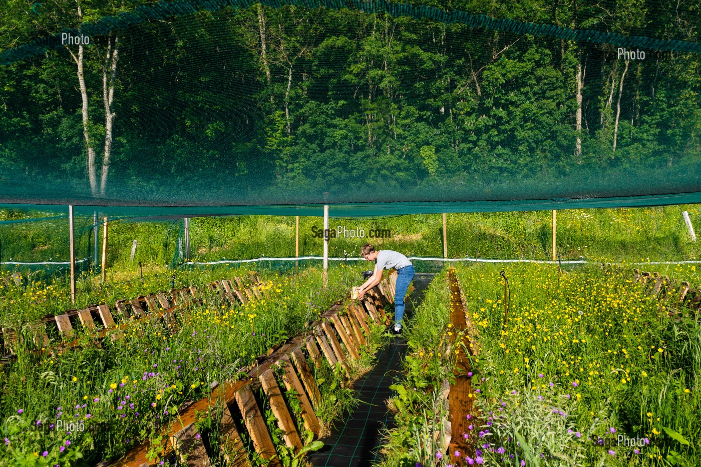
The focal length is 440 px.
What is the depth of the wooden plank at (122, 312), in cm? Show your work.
Opposite edges: (118, 300), (126, 321)
True size ≈ 27.3 cm
Size in the image = √((126 − 118)² + (321 − 300)²) = 22 px
Depth = focal length × true size / size in the image = 440 × 27.3 / 22 = 546.0 cm
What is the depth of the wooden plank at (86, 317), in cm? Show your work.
Opposite edges: (83, 308), (91, 330)
True size ≈ 24.1 cm
Size in the image = √((91 − 83)² + (330 − 308)²) = 23 px
Depth = focal length × true size / size in the image = 440 × 24.1 / 23 = 461.0 cm
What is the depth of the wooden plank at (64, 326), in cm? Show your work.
Opposite edges: (61, 314), (69, 337)
True size ≈ 24.2 cm
Size in the image = √((69 − 61)² + (337 − 314)²) = 24 px
Depth = focal length × true size / size in the image = 440 × 24.2 / 24 = 443.7 cm
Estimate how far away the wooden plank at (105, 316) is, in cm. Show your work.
Opposite edges: (101, 304), (110, 327)
True size ≈ 26.7 cm
Size in the image = √((110 − 101)² + (327 − 304)²) = 25 px
Depth = focal length × true size / size in the image = 440 × 26.7 / 25 = 469.9 cm
